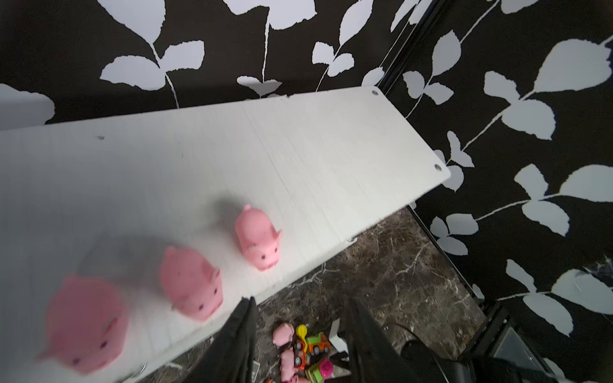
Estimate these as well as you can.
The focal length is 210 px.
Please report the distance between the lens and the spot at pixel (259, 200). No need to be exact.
roughly 21 centimeters
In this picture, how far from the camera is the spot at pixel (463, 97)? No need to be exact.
roughly 60 centimeters
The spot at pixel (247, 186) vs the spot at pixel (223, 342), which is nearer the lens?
the spot at pixel (223, 342)
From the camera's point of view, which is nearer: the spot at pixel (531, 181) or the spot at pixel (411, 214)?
the spot at pixel (531, 181)
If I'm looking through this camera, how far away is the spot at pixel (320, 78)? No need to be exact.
roughly 61 centimeters
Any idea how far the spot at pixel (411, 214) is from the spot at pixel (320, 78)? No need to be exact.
roughly 52 centimeters
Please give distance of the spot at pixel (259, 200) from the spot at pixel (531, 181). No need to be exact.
roughly 69 centimeters
